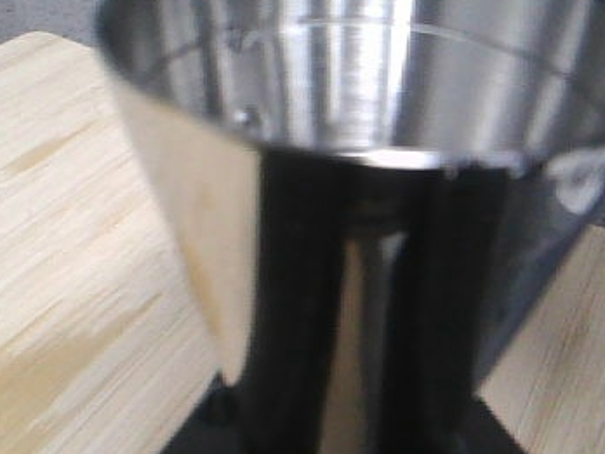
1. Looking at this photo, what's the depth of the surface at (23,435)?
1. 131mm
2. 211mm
2. 211mm
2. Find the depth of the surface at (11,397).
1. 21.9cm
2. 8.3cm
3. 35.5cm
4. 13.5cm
1. 21.9cm
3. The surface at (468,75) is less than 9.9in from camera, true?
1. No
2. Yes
2. Yes
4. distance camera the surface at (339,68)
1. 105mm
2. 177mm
1. 105mm
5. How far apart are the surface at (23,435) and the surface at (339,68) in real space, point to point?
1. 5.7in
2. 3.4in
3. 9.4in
1. 5.7in
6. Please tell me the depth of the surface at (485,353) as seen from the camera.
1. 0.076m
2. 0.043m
1. 0.076m
